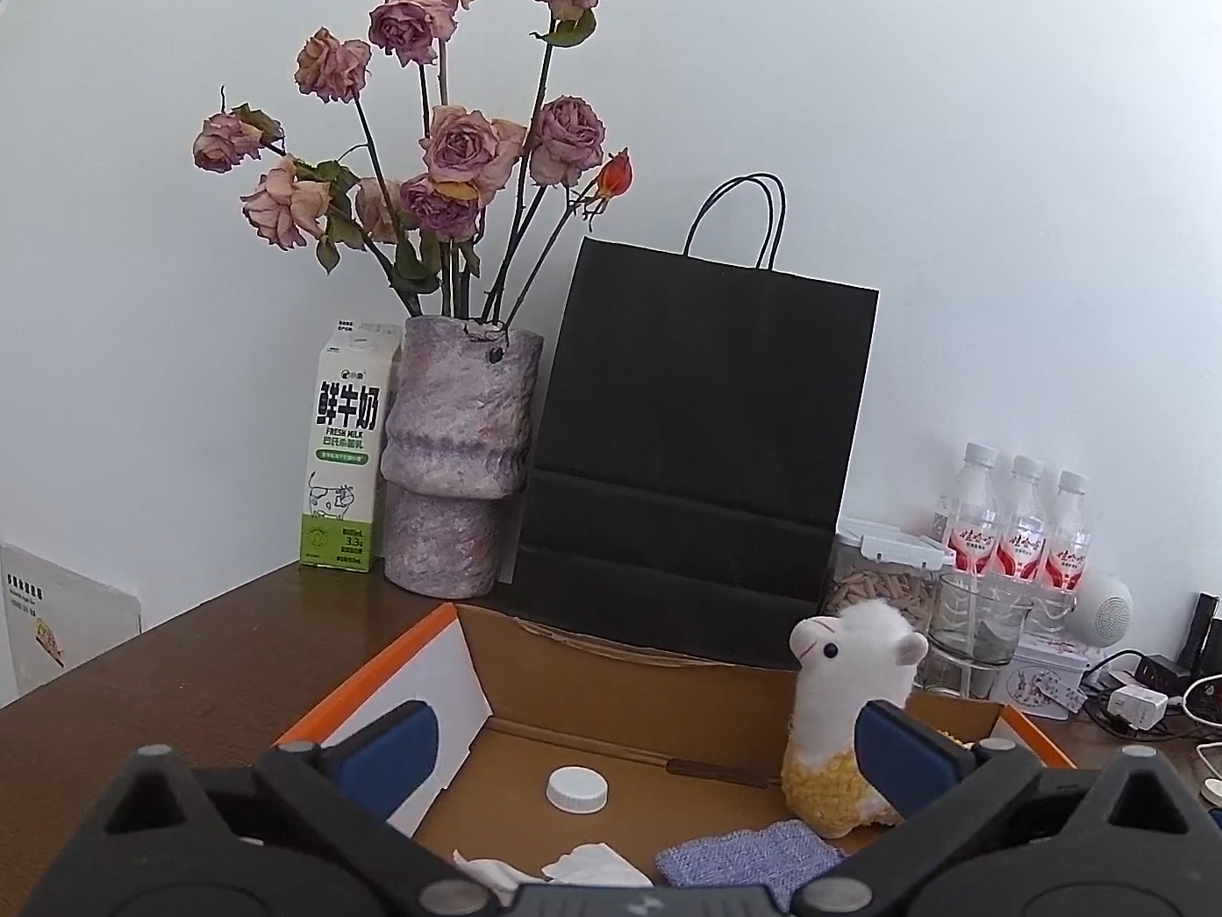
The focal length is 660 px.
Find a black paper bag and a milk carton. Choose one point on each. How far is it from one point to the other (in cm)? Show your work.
Black paper bag: at (698, 422), depth ≈ 51.9 cm
Milk carton: at (362, 354), depth ≈ 54.1 cm
Difference across the image ≈ 31.0 cm
Depth difference = 54.1 − 51.9 = 2.2 cm
Straight-line distance = √(difference across the image² + depth difference²) = √(31.0² + 2.2²) = 31.1 cm
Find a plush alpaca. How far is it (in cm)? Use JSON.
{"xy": [860, 655], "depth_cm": 29.3}
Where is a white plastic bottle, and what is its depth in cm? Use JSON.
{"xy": [967, 513], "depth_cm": 58.1}
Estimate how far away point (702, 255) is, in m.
0.588
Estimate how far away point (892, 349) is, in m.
0.601
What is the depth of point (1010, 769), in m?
0.084
